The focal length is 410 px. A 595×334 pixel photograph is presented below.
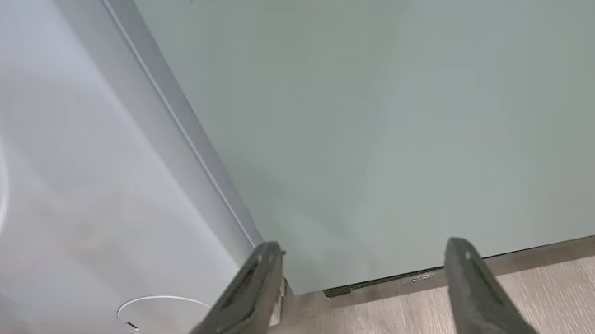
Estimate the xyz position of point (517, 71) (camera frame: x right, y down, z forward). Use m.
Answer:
(0.157, -0.068, 0.270)

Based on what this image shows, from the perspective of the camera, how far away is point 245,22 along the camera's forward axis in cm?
24.9

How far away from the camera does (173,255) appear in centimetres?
39.6

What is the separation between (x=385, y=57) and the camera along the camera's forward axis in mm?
263

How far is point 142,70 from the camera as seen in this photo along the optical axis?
0.281 meters

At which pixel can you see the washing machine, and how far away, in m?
[39, 137], 0.300 m

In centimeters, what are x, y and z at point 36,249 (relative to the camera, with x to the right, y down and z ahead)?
(-22.9, 7.4, 38.5)

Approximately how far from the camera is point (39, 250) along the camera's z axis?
1.265ft

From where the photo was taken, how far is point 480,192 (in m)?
0.353

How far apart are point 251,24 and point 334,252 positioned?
0.244m

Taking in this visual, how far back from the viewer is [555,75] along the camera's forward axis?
270 mm

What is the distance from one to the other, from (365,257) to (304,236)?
0.248 ft

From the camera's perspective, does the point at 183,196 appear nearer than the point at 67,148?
No

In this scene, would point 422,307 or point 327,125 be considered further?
point 422,307

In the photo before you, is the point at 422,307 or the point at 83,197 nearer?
the point at 83,197

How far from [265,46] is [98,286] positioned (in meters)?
0.315

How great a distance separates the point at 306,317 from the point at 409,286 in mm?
144

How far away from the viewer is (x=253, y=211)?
0.361 m
